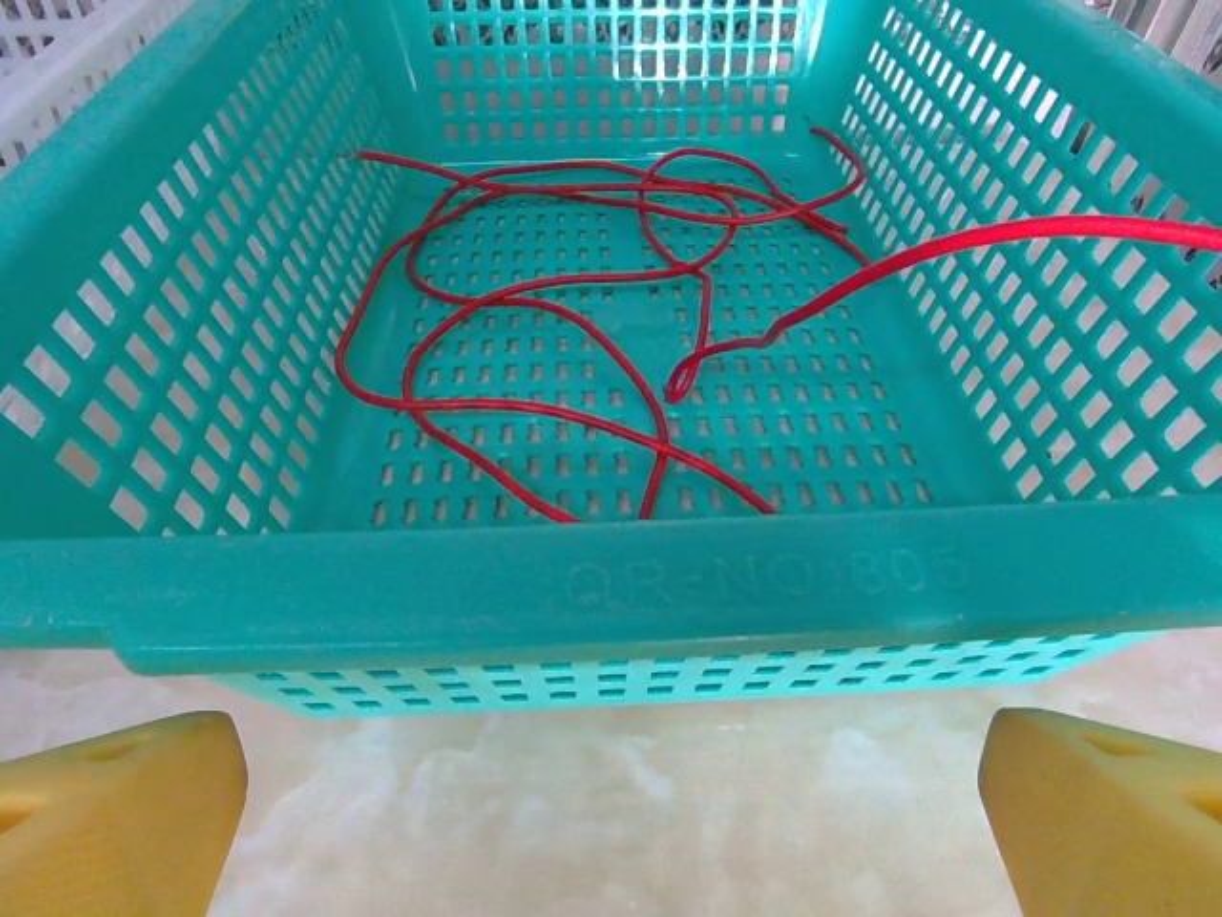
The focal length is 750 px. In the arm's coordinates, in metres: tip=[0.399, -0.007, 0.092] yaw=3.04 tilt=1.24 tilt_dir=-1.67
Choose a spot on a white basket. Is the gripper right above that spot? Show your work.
White basket: pixel (62, 46)
Going straight down, the gripper lands at: (616, 750)
Gap right in the picture: about -0.146 m
Gap up in the picture: about 0.178 m
Picture right, in the arm's axes = (cos(yaw), sin(yaw)) = (cos(3.04), sin(3.04)) = (-0.995, 0.101)
Picture up, in the arm's axes = (-sin(yaw), cos(yaw)) = (-0.101, -0.995)
Move = gap right * picture right + gap up * picture up = -0.146 * (-0.995, 0.101) + 0.178 * (-0.101, -0.995) = (0.127, -0.192) m
New position = tip + move = (0.399, -0.007) + (0.127, -0.192) = (0.526, -0.199) m
Length of the move = sqrt(0.127^2 + (-0.192)^2) = 0.230 m
Lined up (within 0.02 m)? 0.230 >= 0.02, so no
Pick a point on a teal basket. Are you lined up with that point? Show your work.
Teal basket: pixel (982, 447)
Going straight down, the gripper lands at: (616, 750)
Gap right in the picture: about 0.106 m
Gap up in the picture: about 0.116 m
Picture right, in the arm's axes = (cos(yaw), sin(yaw)) = (cos(3.04), sin(3.04)) = (-0.995, 0.101)
Picture up, in the arm's axes = (-sin(yaw), cos(yaw)) = (-0.101, -0.995)
Move = gap right * picture right + gap up * picture up = 0.106 * (-0.995, 0.101) + 0.116 * (-0.101, -0.995) = (-0.117, -0.105) m
New position = tip + move = (0.399, -0.007) + (-0.117, -0.105) = (0.282, -0.112) m
Length of the move = sqrt((-0.117)^2 + (-0.105)^2) = 0.157 m
Lined up (within 0.02 m)? 0.157 >= 0.02, so no
